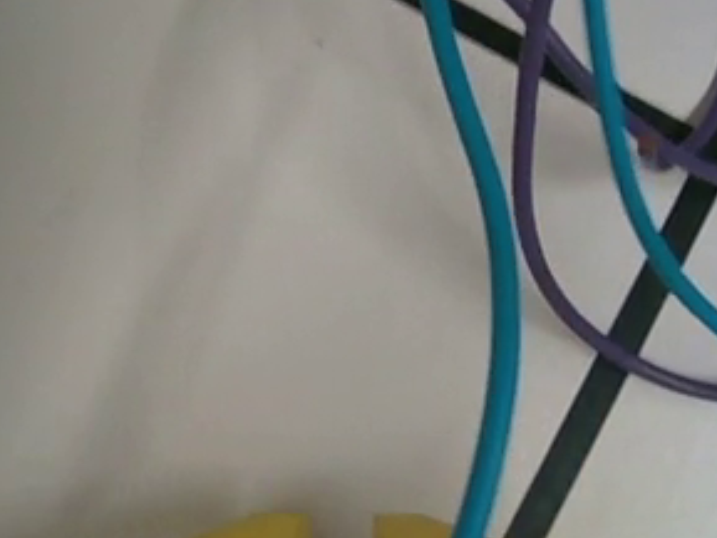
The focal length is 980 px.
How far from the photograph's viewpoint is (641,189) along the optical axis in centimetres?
11.1

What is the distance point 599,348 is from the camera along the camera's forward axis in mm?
107

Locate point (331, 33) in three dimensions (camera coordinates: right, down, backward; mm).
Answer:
(-3, -27, -112)

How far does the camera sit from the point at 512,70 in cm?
11.2

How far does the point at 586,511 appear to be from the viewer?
0.105 metres

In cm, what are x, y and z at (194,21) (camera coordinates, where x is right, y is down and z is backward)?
(-1.9, -2.9, -11.1)

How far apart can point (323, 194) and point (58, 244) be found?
0.030 meters

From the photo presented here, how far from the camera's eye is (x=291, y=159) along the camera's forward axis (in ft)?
0.359

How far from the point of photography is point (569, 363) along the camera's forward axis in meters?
0.107

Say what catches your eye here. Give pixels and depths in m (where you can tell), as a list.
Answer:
- white tiled table (162, 246): 0.107 m
- teal cable (494, 224)

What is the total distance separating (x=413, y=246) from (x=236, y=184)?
0.021m

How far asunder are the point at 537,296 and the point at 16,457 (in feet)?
0.190

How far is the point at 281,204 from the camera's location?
0.356 feet

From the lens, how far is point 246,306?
10.7 cm

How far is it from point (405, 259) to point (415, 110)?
0.056ft
